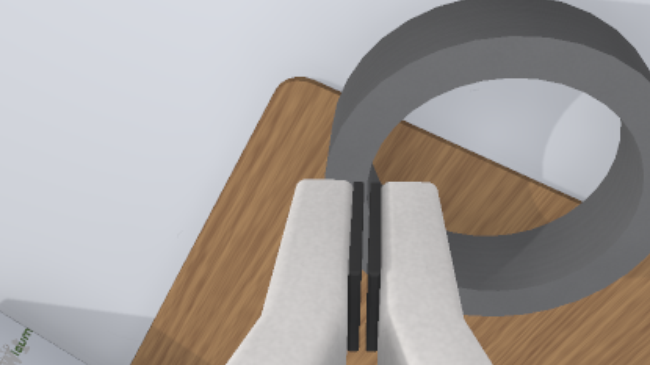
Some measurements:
Q1. For alignment with the roll of tape at <541, 52>, what lateral step should the arm take? No need to be exact.
A1. About 4 centimetres right, I think.

Q2. gripper has to go left to reach pixel <627, 220>? Reply YES or NO.
A2. NO.

Q3. How far ahead of your fingertips is the roll of tape at <541, 52>, counting only the way the gripper faces? No need to be exact.
A3. 5 centimetres in the pointing direction.

Q4. Along the line the hand is pointing, how far ahead of the fingertips does pixel <627, 220> lie? No need to be exact.
A4. 6 centimetres along the approach axis.

